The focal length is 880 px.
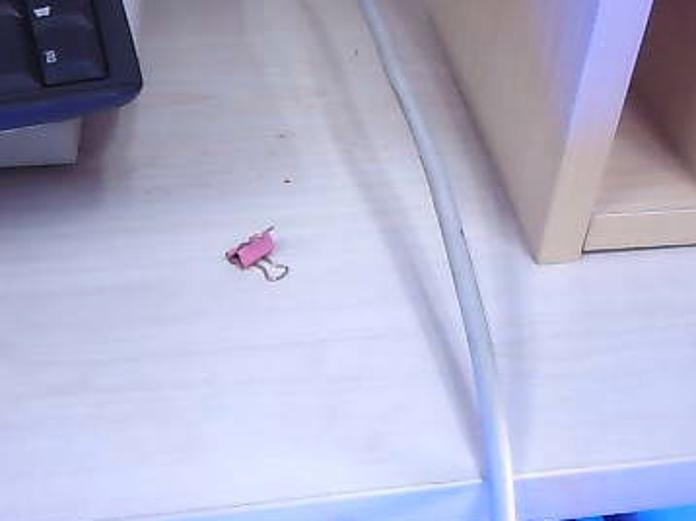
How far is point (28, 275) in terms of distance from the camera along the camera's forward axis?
1.015ft

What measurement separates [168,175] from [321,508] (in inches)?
6.49

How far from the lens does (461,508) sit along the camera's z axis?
10.00 inches

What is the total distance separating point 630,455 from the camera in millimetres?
258

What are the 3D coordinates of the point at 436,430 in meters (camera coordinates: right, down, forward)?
(0.027, 0.051, 0.264)

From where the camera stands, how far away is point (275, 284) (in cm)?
31.0

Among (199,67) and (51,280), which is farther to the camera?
(199,67)

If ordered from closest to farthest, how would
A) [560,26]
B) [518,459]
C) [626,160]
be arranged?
1. [518,459]
2. [560,26]
3. [626,160]

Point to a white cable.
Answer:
(453, 261)

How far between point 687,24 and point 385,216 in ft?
0.431

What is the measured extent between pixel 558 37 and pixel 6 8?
18.1cm

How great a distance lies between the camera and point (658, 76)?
0.354 metres

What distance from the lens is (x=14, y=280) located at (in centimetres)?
30.7

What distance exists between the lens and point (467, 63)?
0.400 m

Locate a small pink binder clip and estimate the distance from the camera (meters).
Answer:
[253,257], 0.320 meters

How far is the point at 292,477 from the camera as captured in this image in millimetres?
250

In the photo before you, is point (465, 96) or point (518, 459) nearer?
point (518, 459)

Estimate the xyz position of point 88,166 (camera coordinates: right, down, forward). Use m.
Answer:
(-0.106, -0.038, 0.361)

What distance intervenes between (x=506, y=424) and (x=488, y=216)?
0.108 m
